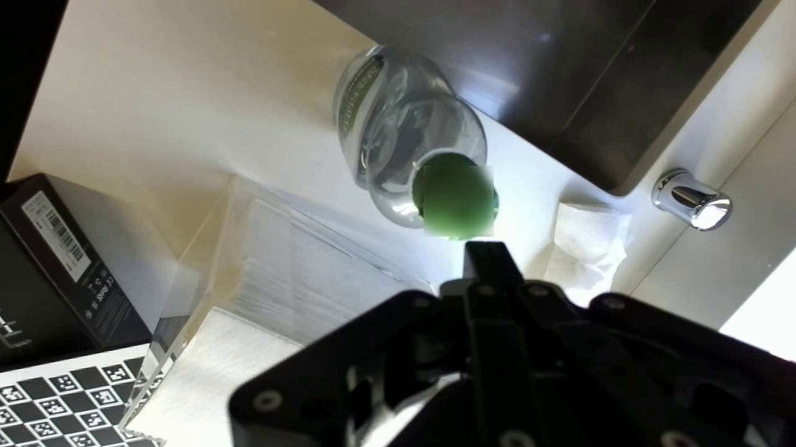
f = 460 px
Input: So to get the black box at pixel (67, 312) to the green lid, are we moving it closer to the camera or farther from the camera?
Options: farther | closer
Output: closer
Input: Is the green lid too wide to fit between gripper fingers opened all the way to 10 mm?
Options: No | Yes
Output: Yes
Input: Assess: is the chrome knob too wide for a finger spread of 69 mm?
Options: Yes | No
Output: No
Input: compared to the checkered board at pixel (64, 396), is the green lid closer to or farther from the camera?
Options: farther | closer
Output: closer
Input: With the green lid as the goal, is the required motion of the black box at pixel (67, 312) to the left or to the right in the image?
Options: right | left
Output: right
